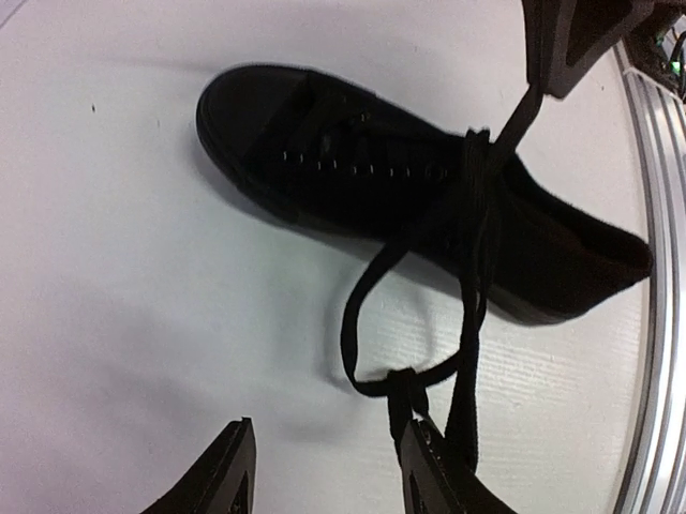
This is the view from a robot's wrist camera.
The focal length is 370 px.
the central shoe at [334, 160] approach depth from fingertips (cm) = 10.2
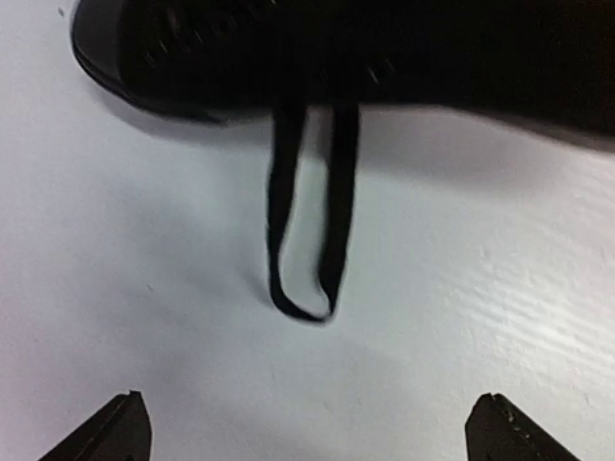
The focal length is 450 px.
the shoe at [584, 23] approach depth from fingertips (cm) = 2.5
